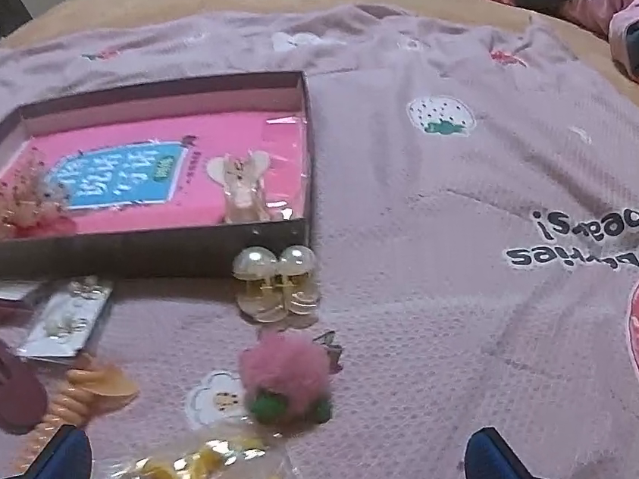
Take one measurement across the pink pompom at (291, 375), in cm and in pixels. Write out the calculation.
Actual size ≈ 3.7 cm
Edges: (240, 375), (330, 375)
Size in pixels = 330 - 240 = 90 px
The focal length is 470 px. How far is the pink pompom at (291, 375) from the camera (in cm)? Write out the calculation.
Depth = focal length × actual size / size in pixels = 470 × 3.7 / 90 = 19.3 cm
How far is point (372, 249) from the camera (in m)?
0.268
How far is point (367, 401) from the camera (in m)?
0.202
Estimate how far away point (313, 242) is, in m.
0.278
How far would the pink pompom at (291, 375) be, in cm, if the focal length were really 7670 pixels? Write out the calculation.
Depth = focal length × actual size / size in pixels = 7670 × 3.7 / 90 = 315.3 cm
